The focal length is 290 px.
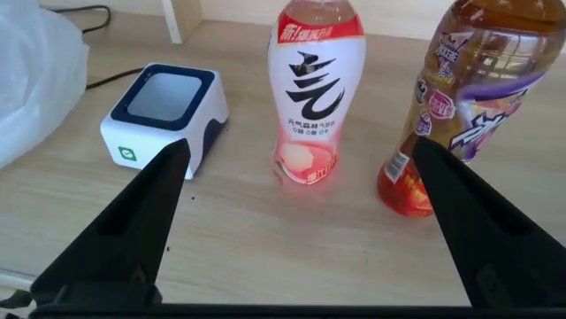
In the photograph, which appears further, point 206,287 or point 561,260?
point 206,287

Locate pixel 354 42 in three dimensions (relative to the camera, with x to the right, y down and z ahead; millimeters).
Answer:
(45, -71, 176)

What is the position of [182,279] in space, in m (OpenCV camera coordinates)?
(-0.076, 0.092, 0.220)

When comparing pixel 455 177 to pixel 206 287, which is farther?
pixel 206 287

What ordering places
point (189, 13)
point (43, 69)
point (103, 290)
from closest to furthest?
point (103, 290), point (43, 69), point (189, 13)

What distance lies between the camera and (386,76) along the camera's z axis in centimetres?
36.8

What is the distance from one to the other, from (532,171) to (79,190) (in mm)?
444

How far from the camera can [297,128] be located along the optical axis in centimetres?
21.8

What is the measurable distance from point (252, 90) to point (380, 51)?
0.19 metres

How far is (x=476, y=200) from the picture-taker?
0.09 meters

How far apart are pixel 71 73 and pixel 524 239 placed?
16.52 inches

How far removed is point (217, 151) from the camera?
30.9cm

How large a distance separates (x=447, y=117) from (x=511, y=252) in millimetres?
141

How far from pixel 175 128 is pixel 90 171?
107 millimetres

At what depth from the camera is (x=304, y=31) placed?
0.556 feet

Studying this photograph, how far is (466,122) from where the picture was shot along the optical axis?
0.19 m

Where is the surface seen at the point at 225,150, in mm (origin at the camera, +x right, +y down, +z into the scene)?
(-60, -10, 307)

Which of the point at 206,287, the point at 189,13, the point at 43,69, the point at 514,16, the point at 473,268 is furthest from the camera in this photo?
the point at 189,13

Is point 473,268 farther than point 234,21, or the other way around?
point 234,21

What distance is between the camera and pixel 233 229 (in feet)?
0.80

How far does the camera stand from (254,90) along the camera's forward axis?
1.200ft

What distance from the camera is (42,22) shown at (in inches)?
11.85

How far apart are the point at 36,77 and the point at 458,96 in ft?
1.24
